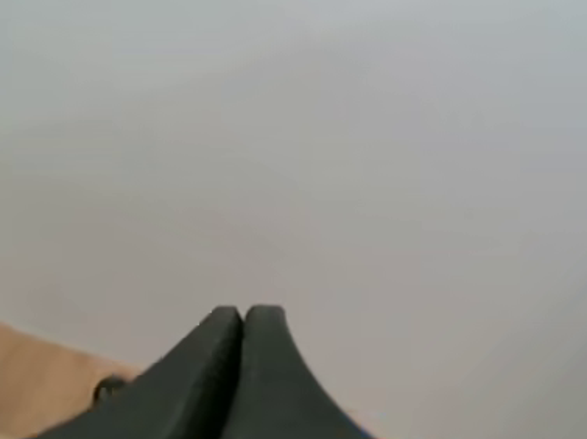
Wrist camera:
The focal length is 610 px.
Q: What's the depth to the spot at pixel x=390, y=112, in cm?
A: approximately 45.6 centimeters
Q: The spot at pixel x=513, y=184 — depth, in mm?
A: approximately 467 millimeters
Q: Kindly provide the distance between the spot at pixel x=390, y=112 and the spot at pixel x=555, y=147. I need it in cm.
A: approximately 13.2 centimeters
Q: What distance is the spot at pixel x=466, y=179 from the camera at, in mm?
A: approximately 467 millimeters
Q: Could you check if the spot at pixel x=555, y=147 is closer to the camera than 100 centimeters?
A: yes
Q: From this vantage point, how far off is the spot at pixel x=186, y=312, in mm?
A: approximately 505 millimeters
